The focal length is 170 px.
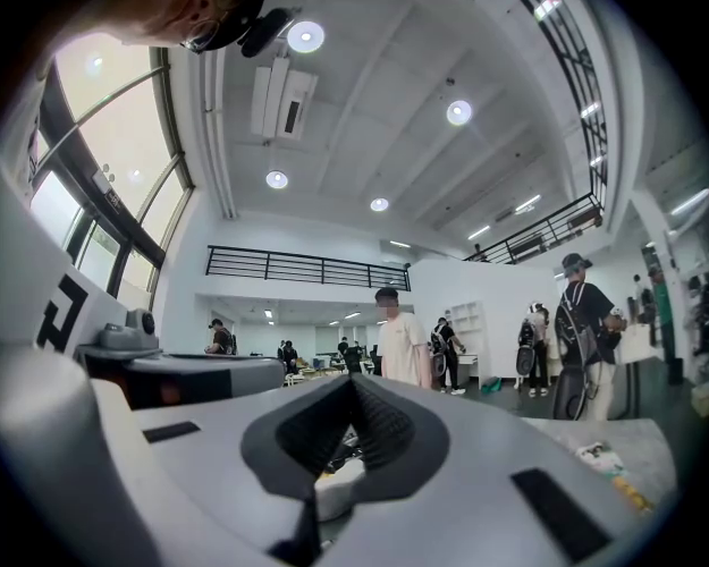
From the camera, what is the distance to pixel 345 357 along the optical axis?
3757mm

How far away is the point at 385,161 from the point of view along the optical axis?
4.137 meters

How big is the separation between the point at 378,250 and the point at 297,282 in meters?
2.784

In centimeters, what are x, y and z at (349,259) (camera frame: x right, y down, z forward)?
(-13.2, -71.3, 494.9)

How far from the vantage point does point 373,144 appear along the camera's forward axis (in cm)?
369.5

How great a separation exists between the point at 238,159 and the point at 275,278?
3.373 metres

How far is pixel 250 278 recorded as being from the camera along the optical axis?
11.855ft

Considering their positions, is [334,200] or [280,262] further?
[334,200]

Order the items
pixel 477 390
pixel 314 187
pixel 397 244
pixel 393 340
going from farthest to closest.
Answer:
1. pixel 397 244
2. pixel 314 187
3. pixel 477 390
4. pixel 393 340

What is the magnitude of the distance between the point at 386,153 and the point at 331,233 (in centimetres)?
270.0

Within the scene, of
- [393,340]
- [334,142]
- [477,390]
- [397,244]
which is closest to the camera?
[393,340]

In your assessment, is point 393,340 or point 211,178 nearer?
point 393,340

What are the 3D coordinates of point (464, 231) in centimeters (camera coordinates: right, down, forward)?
(471.6, -223.9, 646.9)

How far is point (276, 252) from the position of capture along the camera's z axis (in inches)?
162.24

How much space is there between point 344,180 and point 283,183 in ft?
6.218

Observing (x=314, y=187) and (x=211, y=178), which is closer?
(x=211, y=178)

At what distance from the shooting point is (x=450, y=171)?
421.9 cm

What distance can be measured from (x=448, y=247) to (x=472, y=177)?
9.795 feet

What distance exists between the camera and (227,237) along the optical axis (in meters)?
3.776

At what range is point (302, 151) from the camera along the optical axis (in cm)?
366.4

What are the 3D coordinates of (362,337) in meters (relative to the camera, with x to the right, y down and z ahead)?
(0.334, 2.260, 6.943)

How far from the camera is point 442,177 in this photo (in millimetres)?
4437

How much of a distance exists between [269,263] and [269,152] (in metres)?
2.880
